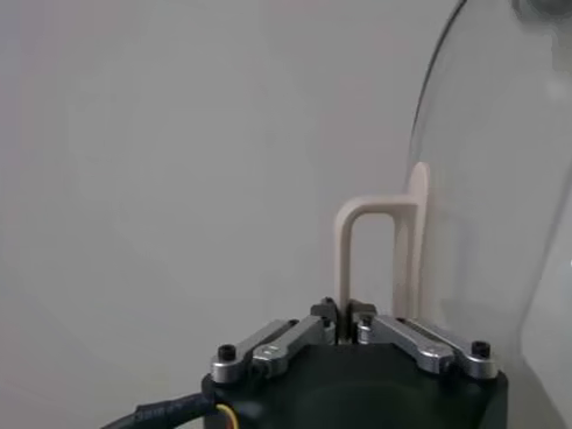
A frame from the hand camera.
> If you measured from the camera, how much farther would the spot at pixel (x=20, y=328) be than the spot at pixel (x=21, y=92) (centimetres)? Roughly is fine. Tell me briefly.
Around 11 cm deeper.
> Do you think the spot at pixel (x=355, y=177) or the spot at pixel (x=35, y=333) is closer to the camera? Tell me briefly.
The spot at pixel (x=355, y=177) is closest.
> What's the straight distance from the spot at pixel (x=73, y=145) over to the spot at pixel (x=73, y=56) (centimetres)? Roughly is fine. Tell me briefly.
Approximately 13 cm.
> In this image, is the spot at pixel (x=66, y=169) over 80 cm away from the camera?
Nope
